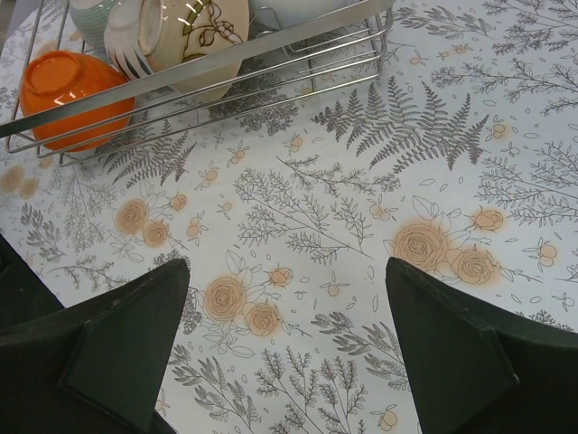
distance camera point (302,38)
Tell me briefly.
From the viewpoint of this photo, point (302,38) is 0.258 m away.
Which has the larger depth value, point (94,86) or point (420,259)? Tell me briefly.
From the camera's viewpoint, the farther of point (94,86) and point (420,259) is point (94,86).
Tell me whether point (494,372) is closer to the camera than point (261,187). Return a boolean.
true
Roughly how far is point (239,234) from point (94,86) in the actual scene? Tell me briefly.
Measured point to point, point (239,234) and point (94,86) are 0.213 m apart.
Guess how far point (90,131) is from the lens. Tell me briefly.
The distance from the camera to point (90,131) is 0.357 m.
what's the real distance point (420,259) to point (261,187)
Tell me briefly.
Straight-line distance, point (420,259) to point (261,187): 0.158 m.
